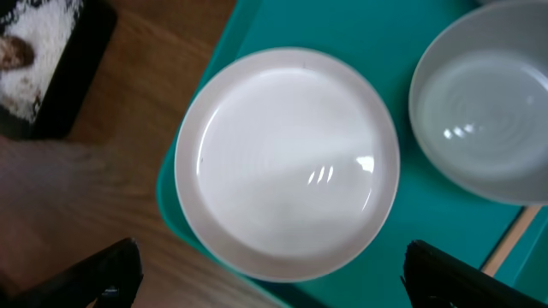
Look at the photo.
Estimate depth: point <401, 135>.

21.9 cm

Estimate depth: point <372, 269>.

21.5 cm

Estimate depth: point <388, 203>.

19.8 cm

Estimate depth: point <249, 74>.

24.8 cm

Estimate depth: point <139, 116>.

29.7 cm

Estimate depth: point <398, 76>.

22.3 cm

